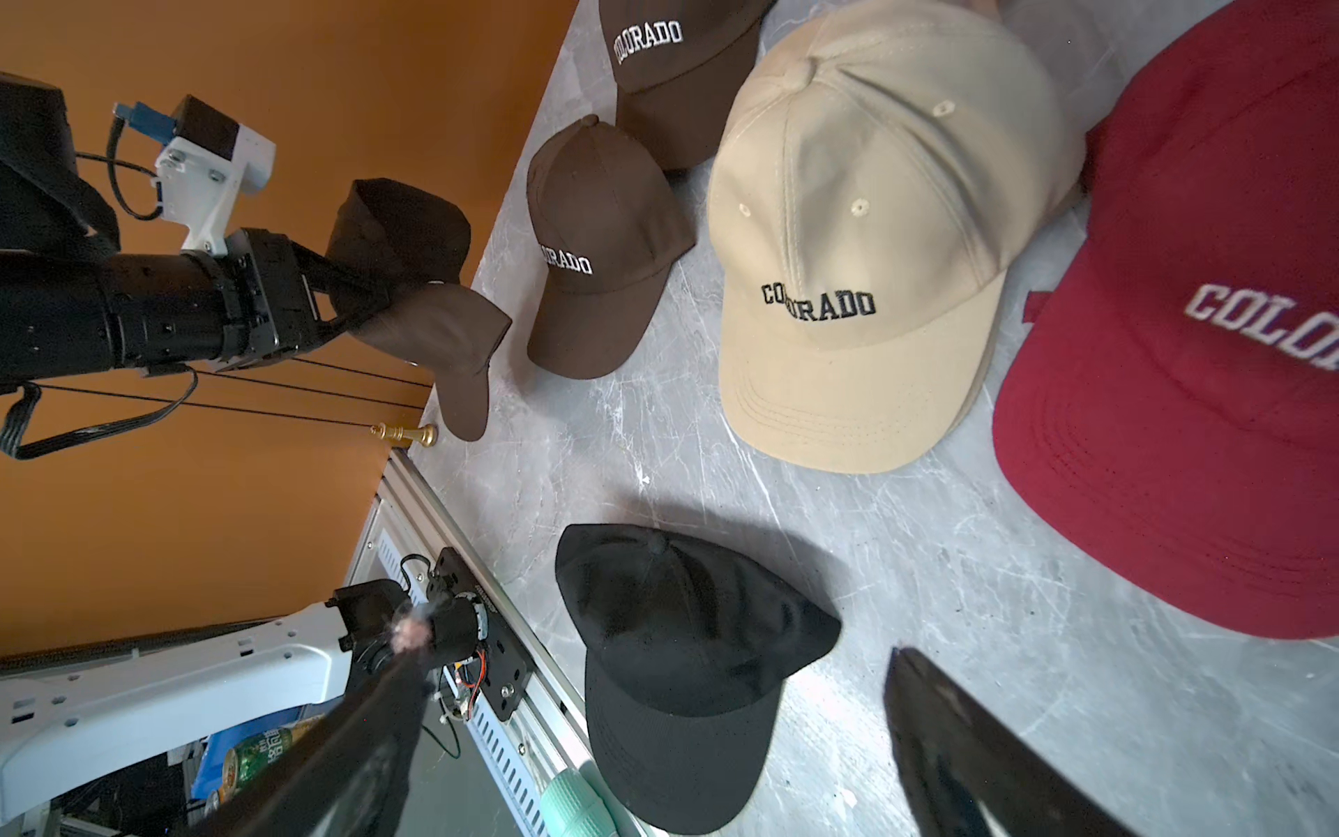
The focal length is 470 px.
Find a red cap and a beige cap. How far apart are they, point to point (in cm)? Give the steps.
Red cap: at (1169, 408), depth ≈ 20.6 cm
Beige cap: at (899, 158), depth ≈ 23.2 cm
Difference across the image ≈ 15.6 cm
Depth difference = 23.2 − 20.6 = 2.6 cm
Distance = √(difference across the image² + depth difference²) = √(15.6² + 2.6²) = 15.8 cm
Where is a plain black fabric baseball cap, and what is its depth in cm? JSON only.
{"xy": [694, 629], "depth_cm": 29.9}
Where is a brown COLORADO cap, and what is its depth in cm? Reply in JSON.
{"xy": [402, 234], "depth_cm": 39.0}
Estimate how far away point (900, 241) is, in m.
0.250
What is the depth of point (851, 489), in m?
0.324
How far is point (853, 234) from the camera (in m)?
0.256
